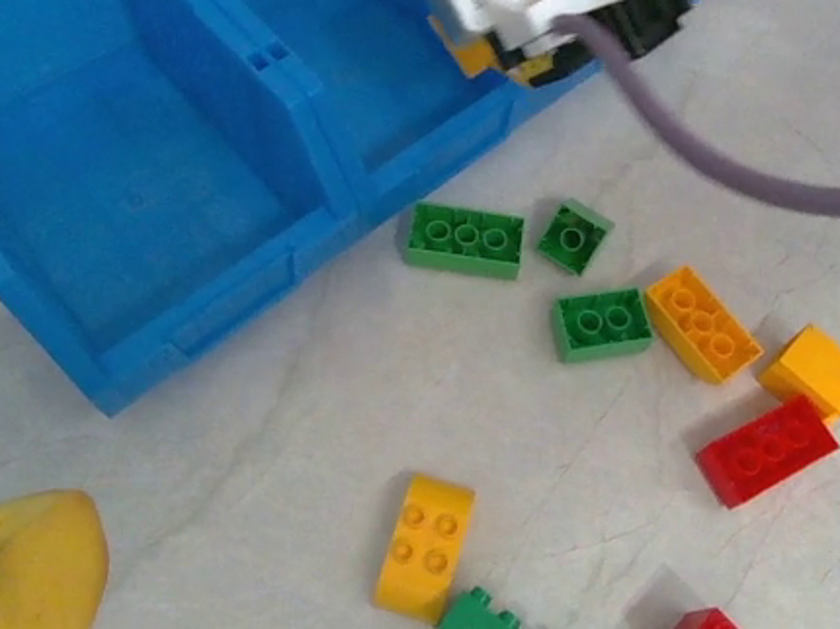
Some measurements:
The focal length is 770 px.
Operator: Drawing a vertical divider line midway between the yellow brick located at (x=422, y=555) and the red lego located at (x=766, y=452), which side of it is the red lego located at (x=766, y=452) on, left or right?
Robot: right
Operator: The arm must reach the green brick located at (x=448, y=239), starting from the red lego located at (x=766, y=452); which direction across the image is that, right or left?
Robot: left
